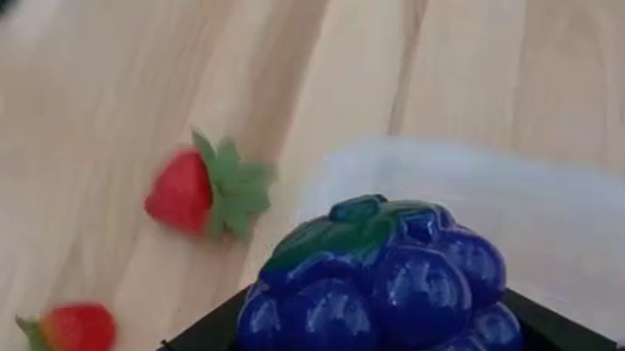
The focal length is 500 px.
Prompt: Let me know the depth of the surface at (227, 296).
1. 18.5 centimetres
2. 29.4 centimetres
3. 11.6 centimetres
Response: 1

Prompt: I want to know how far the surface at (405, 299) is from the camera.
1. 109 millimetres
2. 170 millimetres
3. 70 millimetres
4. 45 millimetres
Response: 3

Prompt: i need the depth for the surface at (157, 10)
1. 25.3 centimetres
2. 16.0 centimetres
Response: 1

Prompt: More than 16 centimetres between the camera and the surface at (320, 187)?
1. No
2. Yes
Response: 2

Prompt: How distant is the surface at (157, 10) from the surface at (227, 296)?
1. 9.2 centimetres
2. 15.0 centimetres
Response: 2

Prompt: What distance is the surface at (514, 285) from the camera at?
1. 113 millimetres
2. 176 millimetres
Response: 2

